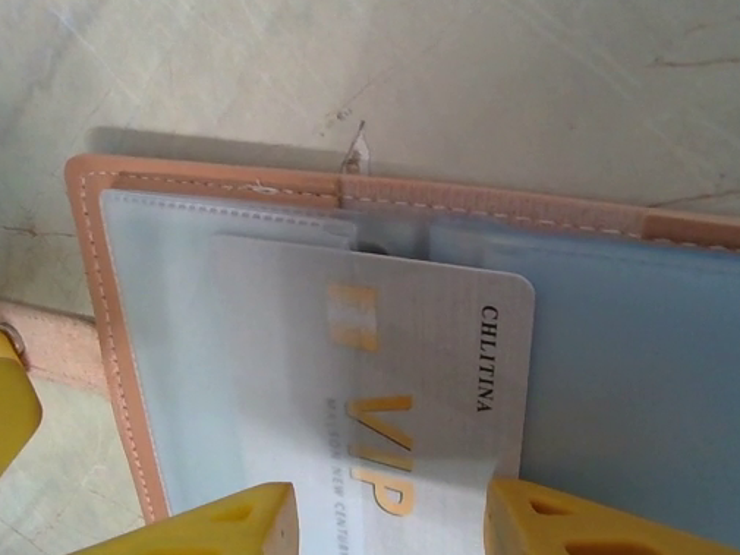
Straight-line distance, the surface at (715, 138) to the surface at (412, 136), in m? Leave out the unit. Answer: 0.039
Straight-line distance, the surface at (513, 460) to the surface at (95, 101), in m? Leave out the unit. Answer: 0.100
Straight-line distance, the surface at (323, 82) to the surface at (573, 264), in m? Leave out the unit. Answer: 0.046
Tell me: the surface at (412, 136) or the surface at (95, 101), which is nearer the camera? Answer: surface at (412, 136)
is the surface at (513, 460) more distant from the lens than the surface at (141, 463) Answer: no
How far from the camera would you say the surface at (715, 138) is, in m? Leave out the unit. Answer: 0.068
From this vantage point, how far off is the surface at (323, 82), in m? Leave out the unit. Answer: 0.089
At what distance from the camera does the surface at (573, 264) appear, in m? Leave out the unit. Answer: 0.075
